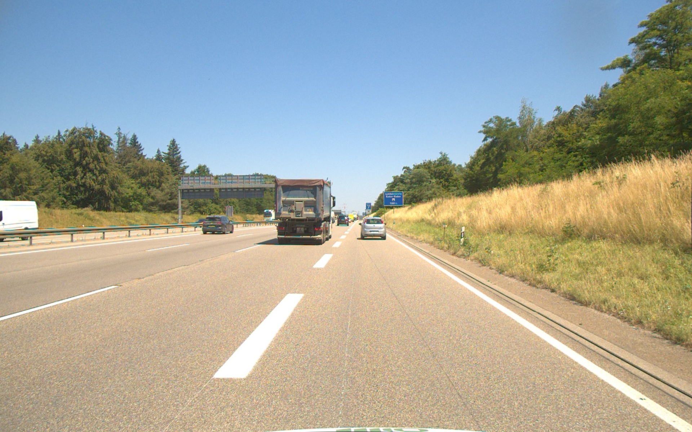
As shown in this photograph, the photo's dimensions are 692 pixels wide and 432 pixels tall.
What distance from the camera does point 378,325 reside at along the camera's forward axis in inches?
325

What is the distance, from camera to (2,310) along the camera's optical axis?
29.9 ft

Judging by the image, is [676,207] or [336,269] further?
[336,269]

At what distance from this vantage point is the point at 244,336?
750 cm

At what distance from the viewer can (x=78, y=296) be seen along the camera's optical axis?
10.8 m

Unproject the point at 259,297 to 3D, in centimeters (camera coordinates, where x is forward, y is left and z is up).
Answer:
(1095, 173, -153)

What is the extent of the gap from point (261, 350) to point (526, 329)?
364cm

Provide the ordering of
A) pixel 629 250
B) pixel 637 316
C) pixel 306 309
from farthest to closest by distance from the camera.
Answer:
pixel 629 250, pixel 306 309, pixel 637 316

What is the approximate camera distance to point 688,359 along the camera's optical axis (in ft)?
20.7

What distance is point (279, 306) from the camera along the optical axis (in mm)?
9761

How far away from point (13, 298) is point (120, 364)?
5841mm

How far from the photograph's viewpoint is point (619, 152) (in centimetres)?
3688

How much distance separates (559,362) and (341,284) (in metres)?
7.22

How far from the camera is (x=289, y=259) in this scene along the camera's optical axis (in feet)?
65.6

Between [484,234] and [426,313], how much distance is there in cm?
1791

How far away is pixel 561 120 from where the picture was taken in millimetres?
74696

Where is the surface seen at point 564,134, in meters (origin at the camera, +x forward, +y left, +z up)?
(64.56, -23.59, 8.30)

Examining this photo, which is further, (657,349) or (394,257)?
(394,257)

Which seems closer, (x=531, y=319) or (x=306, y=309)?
(x=531, y=319)

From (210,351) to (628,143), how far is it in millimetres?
36110

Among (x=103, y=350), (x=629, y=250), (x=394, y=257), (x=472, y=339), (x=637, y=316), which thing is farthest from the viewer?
(x=394, y=257)

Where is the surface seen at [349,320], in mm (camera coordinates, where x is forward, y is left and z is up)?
(8578, 36, -1525)

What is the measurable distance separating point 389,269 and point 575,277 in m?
6.08
